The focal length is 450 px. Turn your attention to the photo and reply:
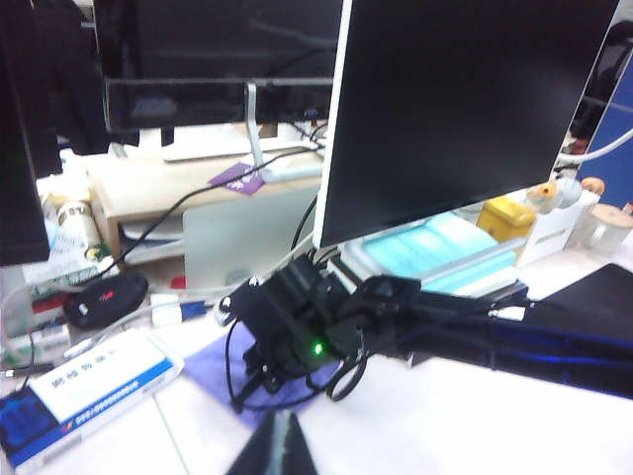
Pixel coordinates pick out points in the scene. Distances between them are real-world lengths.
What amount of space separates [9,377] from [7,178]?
0.329m

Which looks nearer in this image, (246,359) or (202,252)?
(246,359)

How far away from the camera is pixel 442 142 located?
0.594 metres

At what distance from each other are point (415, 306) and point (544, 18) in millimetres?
442

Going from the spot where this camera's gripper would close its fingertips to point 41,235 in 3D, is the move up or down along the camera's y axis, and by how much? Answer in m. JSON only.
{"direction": "up", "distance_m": 0.041}

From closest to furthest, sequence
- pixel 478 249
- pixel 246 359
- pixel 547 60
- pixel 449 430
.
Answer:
pixel 246 359
pixel 449 430
pixel 547 60
pixel 478 249

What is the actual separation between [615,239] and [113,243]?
1.006 meters

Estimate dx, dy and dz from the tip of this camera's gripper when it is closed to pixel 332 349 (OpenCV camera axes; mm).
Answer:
(17, 69, 335)

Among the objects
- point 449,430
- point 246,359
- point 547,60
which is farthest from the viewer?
point 547,60

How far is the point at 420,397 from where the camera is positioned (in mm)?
613

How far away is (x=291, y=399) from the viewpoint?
561mm

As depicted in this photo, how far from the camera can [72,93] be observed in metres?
1.851

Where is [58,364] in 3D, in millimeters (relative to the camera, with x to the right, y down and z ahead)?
(-339, 161, 575)

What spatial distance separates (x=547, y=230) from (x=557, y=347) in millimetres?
644

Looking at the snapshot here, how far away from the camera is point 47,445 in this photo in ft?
1.538

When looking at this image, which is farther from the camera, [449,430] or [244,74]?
[244,74]

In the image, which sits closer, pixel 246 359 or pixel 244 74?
pixel 246 359

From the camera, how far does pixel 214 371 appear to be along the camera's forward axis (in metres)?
0.604

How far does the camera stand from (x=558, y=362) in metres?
0.331

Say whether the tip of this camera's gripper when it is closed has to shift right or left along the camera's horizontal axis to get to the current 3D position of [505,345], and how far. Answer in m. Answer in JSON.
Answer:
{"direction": "right", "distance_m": 0.151}

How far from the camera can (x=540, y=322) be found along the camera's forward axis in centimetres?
35.7

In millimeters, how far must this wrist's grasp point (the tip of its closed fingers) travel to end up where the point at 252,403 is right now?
483

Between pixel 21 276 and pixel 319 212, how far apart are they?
372 mm

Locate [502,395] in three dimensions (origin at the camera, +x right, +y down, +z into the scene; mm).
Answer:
(250, 220, 633)

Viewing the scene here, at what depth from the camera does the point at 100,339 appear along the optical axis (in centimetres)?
60.5

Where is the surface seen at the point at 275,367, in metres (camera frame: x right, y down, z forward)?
(-0.056, 0.145, 0.505)

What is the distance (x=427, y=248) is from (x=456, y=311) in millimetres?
374
